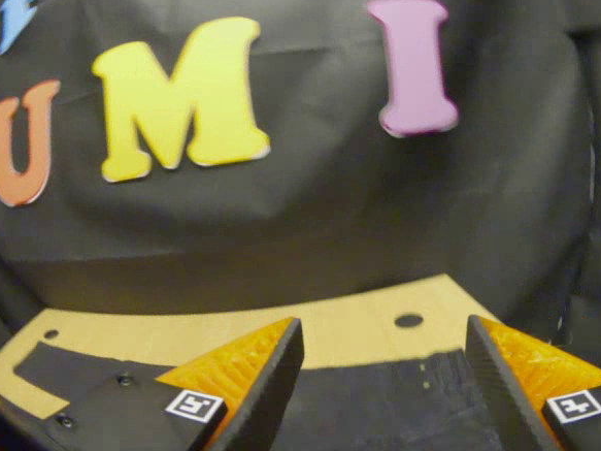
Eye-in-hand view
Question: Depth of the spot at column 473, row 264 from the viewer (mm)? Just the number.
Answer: 715

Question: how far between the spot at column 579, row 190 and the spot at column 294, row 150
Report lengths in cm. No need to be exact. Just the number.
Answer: 72

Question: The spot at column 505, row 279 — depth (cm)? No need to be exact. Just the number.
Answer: 70

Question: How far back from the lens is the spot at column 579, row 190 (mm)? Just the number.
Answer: 624

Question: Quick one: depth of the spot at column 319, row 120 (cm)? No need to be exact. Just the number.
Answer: 65

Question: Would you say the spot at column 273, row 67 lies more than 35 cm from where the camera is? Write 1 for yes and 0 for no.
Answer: 1

